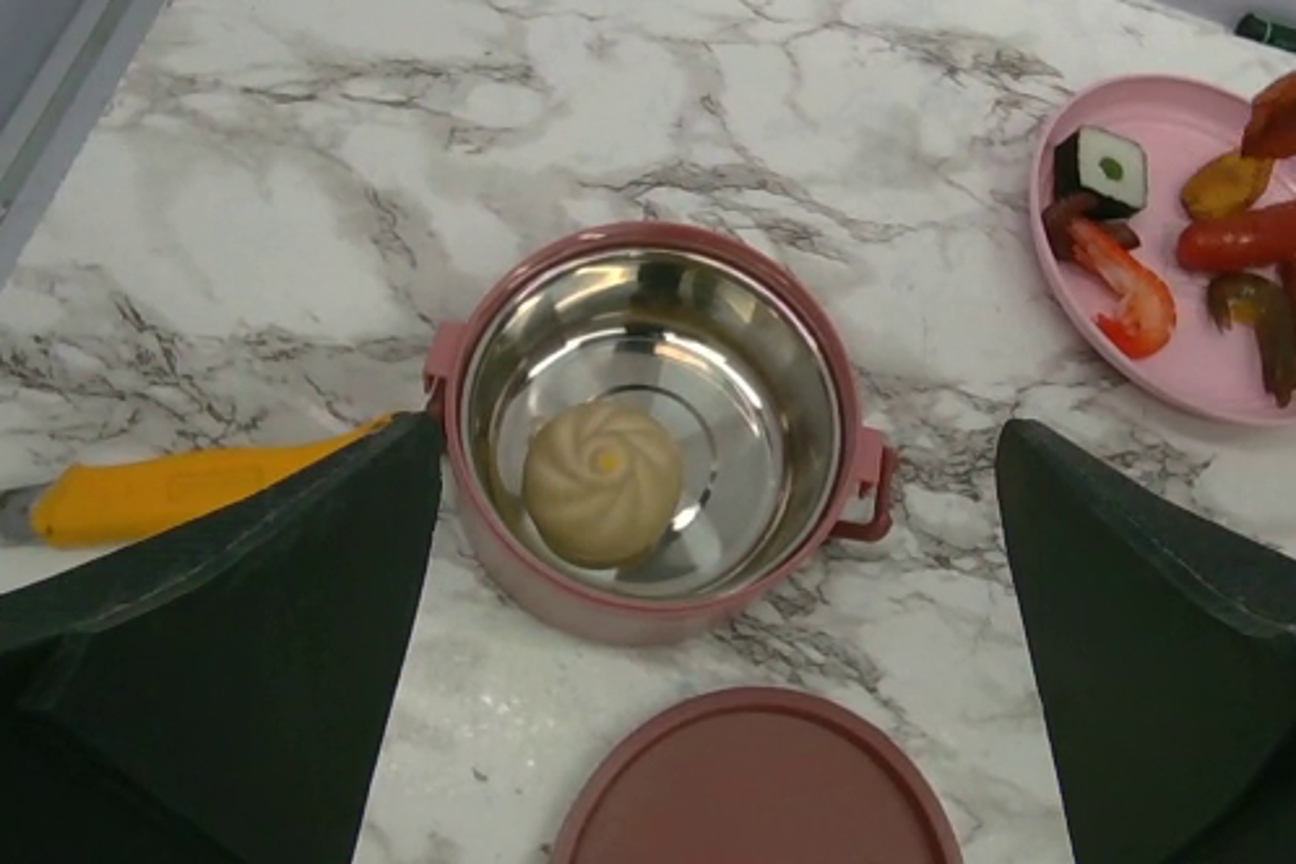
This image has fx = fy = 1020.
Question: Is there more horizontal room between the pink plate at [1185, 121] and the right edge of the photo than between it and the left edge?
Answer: No.

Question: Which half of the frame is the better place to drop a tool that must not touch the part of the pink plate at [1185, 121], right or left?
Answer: Left.

